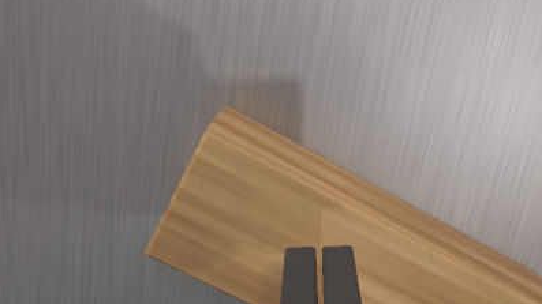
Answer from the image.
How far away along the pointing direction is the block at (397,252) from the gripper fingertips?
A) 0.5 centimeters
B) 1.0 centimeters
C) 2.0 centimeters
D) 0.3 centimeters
C
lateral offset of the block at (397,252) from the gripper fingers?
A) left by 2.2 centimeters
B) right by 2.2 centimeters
B
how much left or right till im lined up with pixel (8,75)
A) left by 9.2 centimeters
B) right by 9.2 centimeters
A
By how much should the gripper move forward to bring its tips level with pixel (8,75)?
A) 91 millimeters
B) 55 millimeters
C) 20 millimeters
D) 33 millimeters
B
